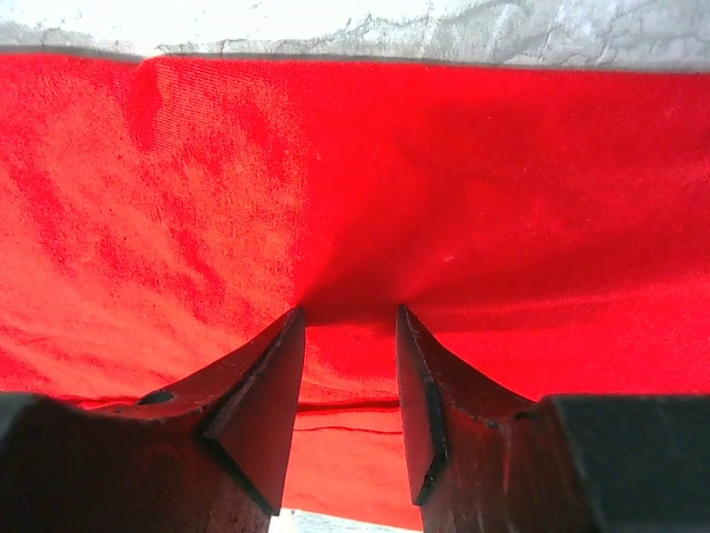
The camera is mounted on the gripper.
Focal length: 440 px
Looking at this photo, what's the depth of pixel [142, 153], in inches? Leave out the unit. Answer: 5
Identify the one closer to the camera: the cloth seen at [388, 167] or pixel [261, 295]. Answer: cloth seen at [388, 167]
